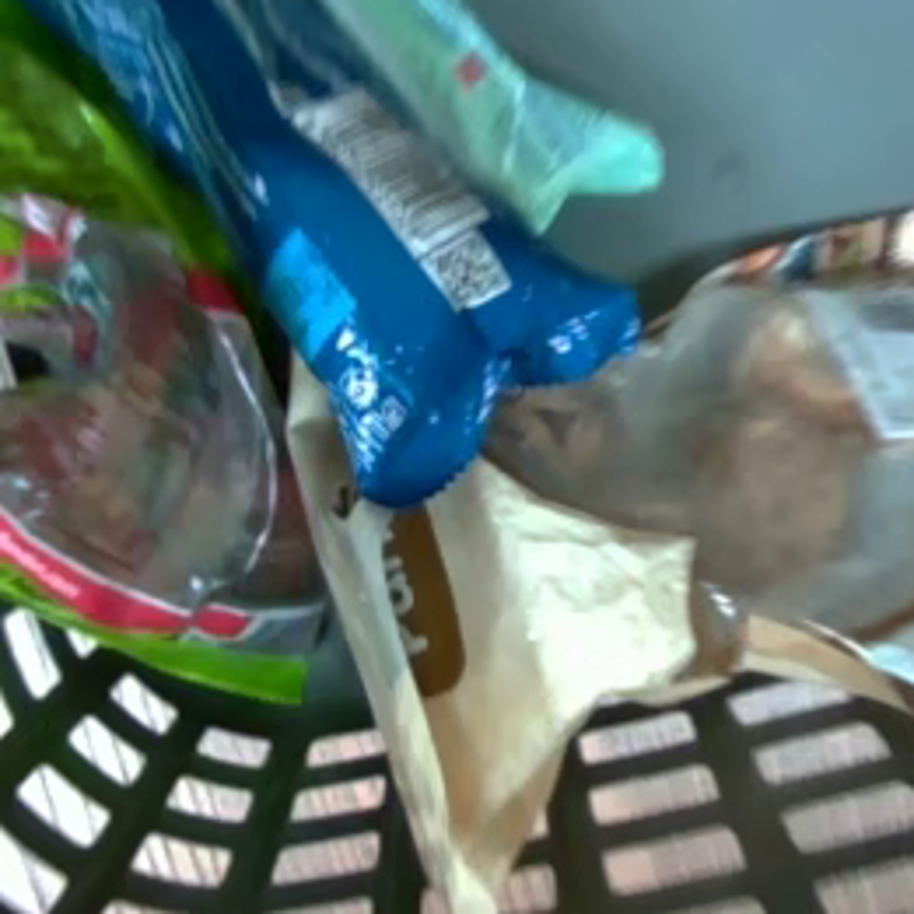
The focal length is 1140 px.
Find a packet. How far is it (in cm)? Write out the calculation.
Location: (92, 488)
Edge pixels: (27, 605), (220, 284)
Apparent size = √((220 - 27)² + (605 - 284)²) = 375 px
Actual size ≈ 7.4 cm
Distance from the camera = focal length × actual size / apparent size = 1140 × 7.4 / 375 = 22.5 cm
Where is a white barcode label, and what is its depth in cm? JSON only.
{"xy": [421, 194], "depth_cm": 21.5}
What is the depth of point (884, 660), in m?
0.235
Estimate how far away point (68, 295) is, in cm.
22.1
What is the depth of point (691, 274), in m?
0.290
